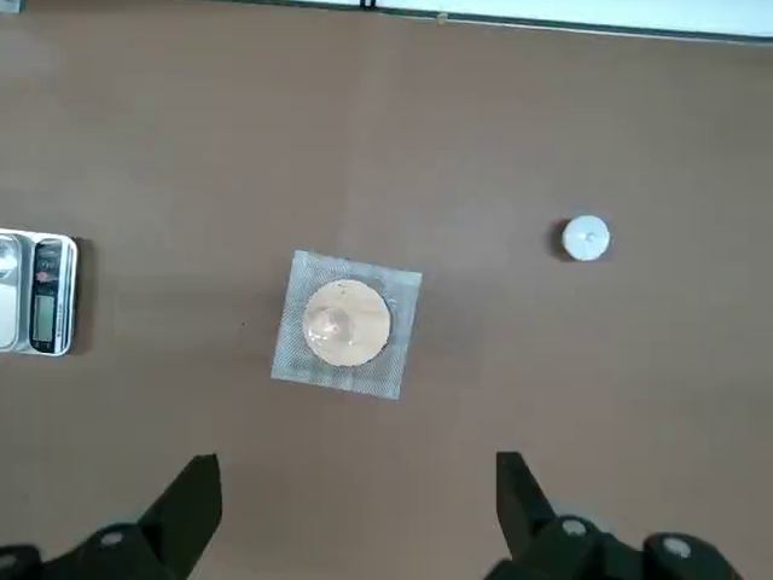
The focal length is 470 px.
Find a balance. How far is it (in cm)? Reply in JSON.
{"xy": [39, 262], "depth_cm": 56.1}
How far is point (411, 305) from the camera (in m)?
0.451
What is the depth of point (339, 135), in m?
0.569
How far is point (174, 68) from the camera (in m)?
0.569
